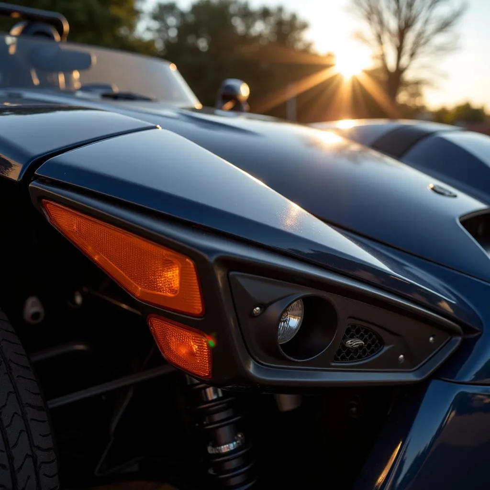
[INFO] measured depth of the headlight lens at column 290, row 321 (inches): 45.2
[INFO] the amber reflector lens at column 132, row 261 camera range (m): 1.112
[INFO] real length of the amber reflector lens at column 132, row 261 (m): 0.255
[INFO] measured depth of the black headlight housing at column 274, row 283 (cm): 109.6
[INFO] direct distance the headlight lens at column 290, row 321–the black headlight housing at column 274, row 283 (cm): 8.0
